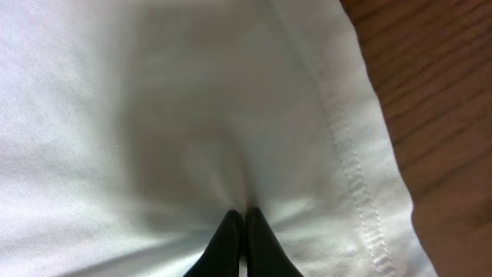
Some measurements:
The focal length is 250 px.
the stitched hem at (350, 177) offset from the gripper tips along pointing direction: 0.3 inches.
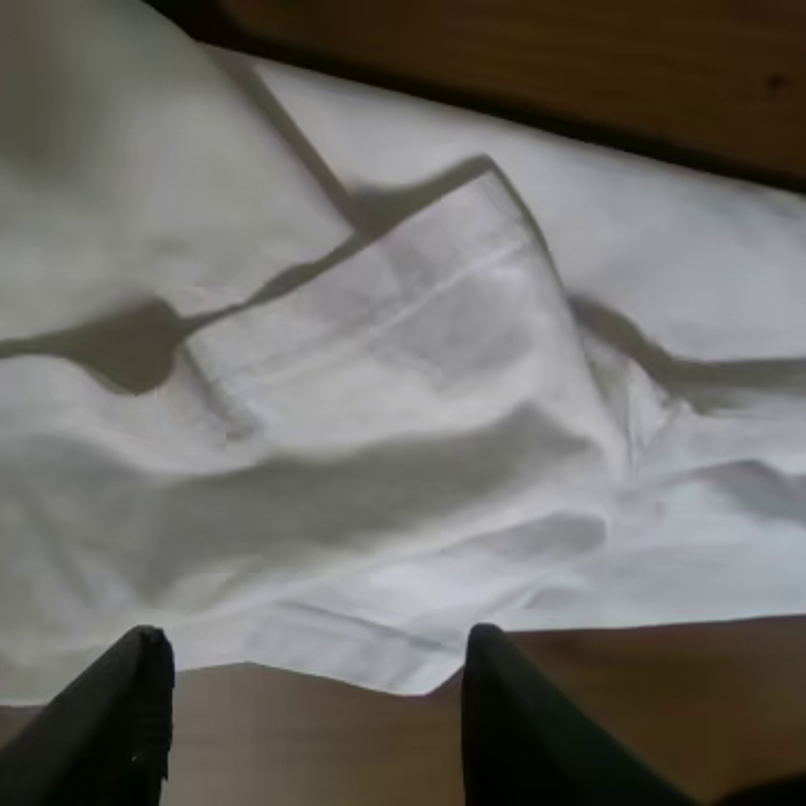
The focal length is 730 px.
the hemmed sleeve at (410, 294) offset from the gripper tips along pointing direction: 3.9 inches.
